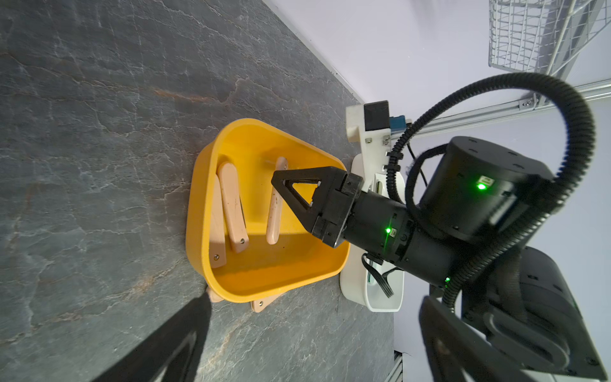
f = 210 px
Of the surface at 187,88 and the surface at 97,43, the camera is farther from the surface at 187,88.
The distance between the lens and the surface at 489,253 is 5 inches.
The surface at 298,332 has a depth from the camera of 13 inches.
